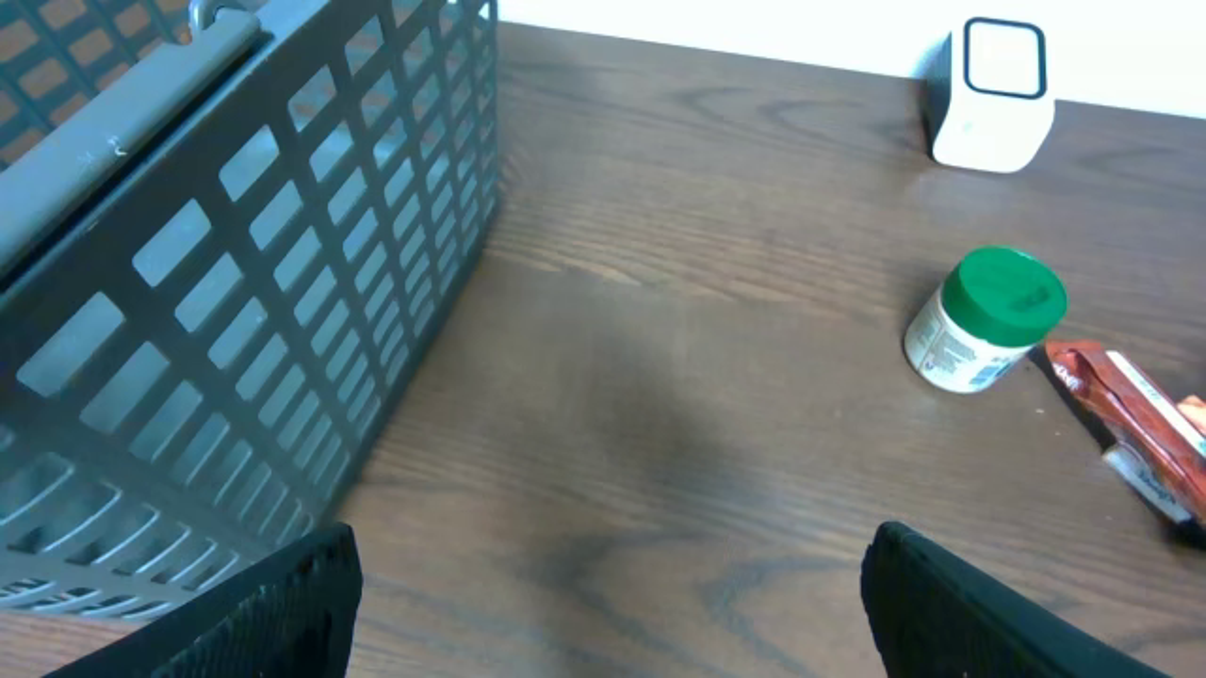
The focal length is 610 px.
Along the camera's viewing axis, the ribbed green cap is 0.37 metres out.
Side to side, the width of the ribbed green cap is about 0.06 metres.
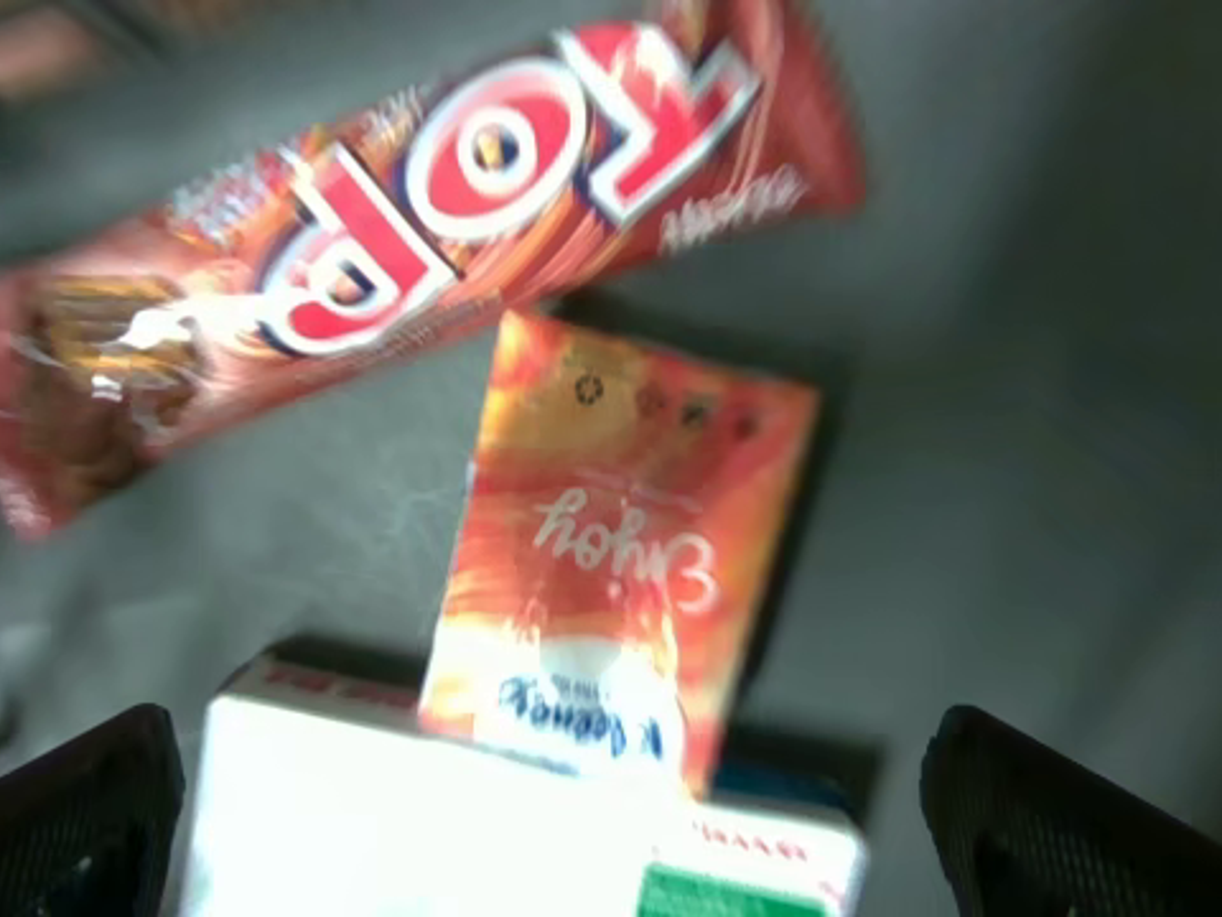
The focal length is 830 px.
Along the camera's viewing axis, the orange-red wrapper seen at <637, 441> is 0.13 metres out.
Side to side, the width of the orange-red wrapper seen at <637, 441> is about 0.05 metres.
